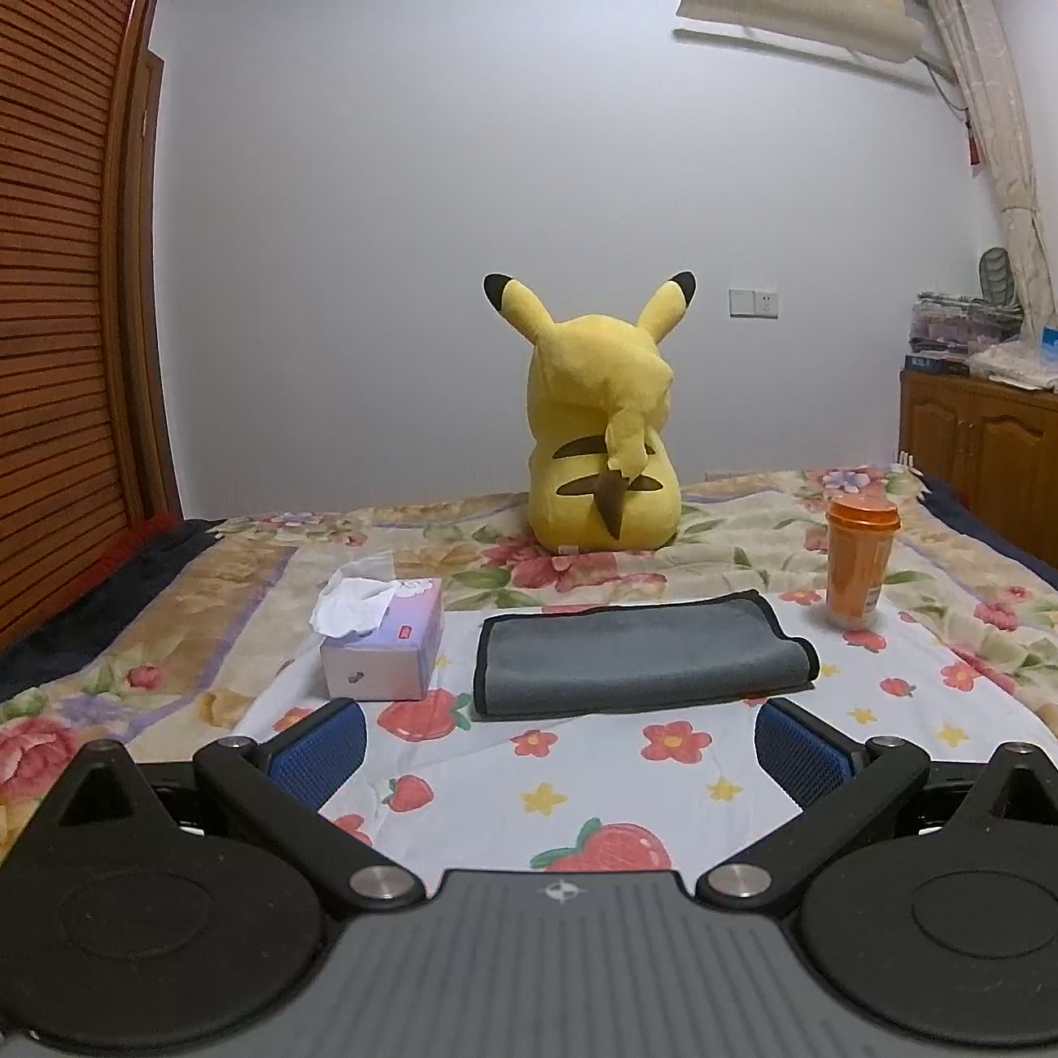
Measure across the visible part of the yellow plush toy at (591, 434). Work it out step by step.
True span ≈ 35.2 cm
Edge pixels: (590, 315), (593, 550)
Span in pixels = sqrt((593 - 590)^2 + (550 - 315)^2) = 235 px
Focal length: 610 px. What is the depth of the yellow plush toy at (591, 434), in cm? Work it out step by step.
Depth = focal length * true span / span in pixels = 610 * 35.2 / 235 = 91.4 cm
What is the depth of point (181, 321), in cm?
160.7
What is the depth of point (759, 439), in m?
1.95
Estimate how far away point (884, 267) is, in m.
1.74
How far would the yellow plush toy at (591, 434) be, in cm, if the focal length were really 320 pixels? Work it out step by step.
Depth = focal length * true span / span in pixels = 320 * 35.2 / 235 = 47.9 cm
